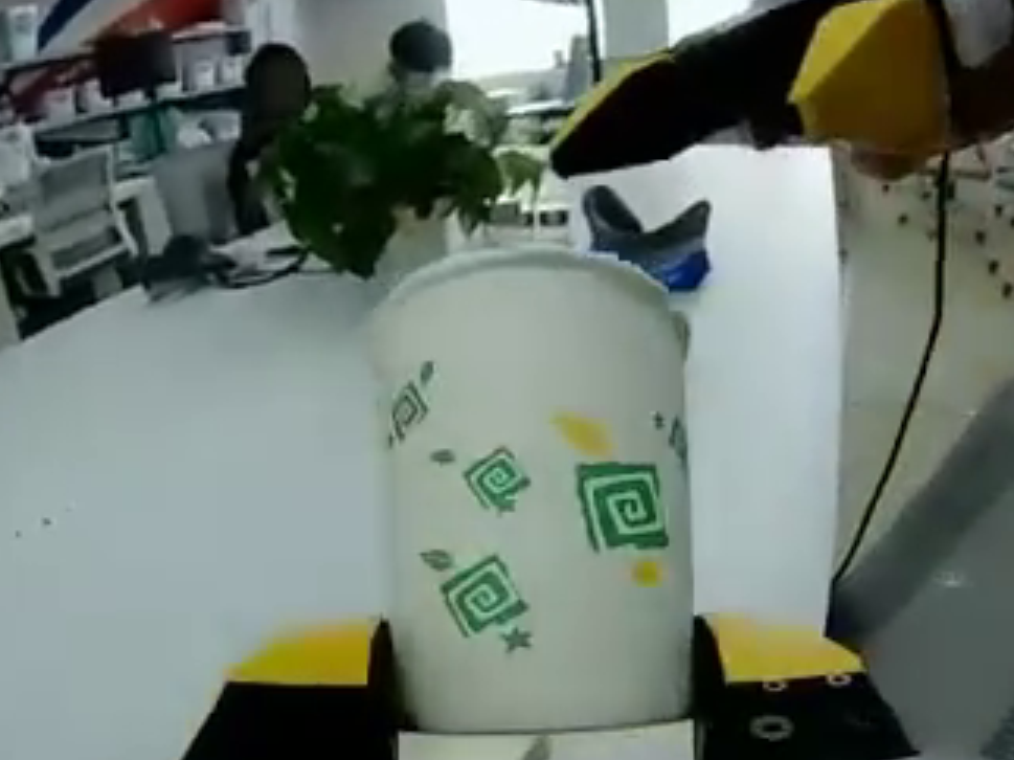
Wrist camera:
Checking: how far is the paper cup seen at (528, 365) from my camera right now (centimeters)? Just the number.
10.4
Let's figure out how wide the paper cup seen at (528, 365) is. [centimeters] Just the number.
4.8
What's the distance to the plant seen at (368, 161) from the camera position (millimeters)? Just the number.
765
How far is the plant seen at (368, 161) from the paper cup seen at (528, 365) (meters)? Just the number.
0.713
